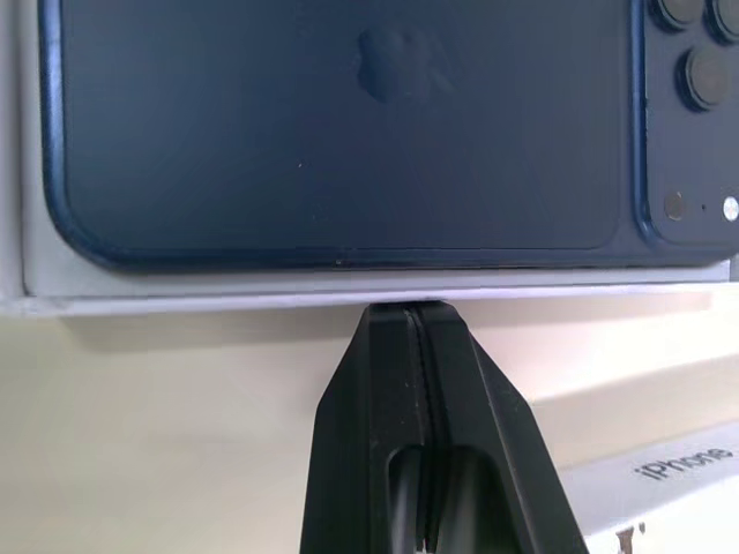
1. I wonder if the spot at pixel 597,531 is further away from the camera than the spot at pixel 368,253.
Yes.
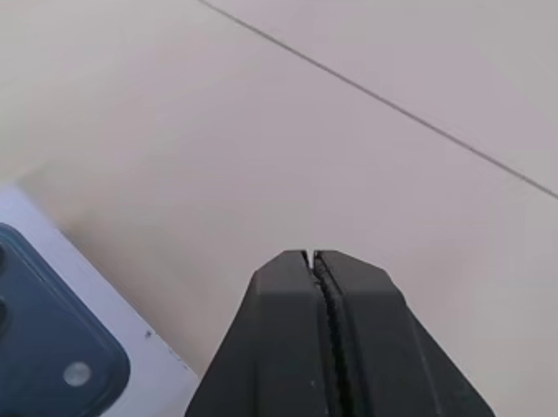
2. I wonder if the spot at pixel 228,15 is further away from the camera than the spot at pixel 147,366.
Yes.
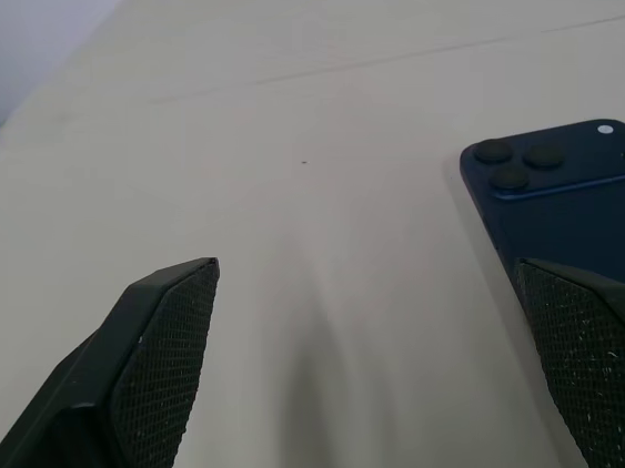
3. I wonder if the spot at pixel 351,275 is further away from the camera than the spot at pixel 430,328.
Yes.
